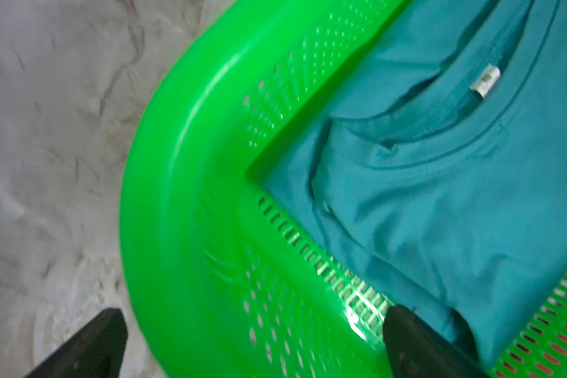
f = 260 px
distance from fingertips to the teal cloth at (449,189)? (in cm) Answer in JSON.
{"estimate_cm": 13.2}
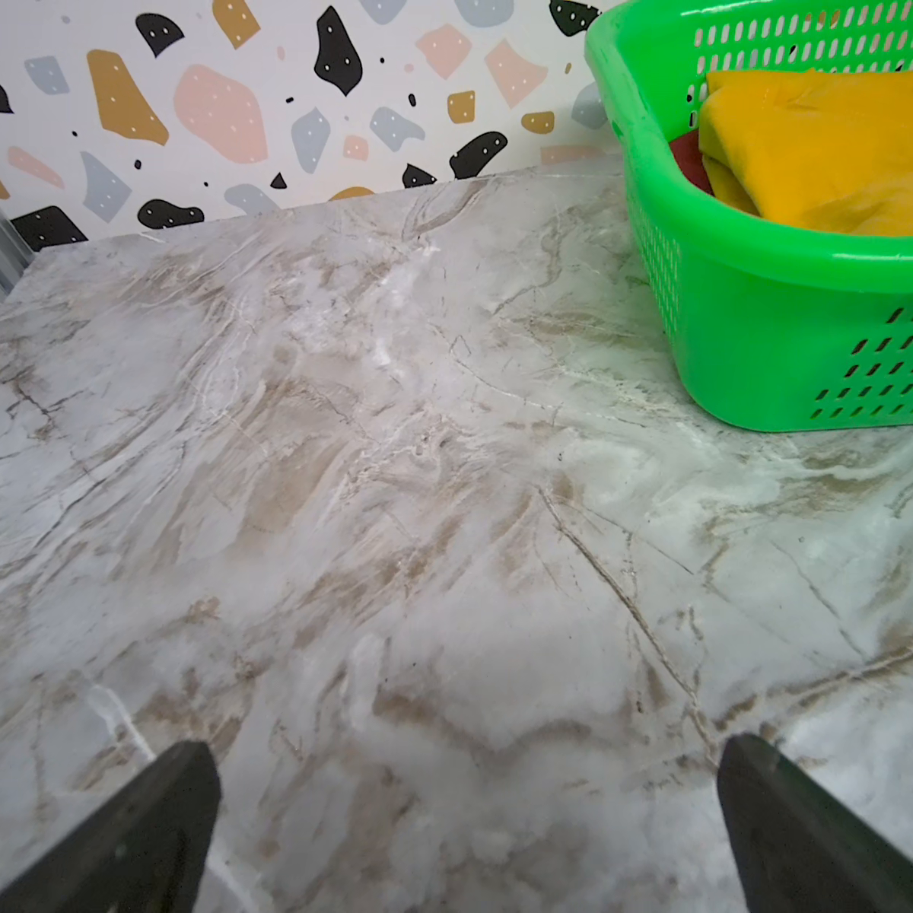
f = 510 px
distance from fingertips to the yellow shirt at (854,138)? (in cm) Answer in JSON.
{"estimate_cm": 31.0}
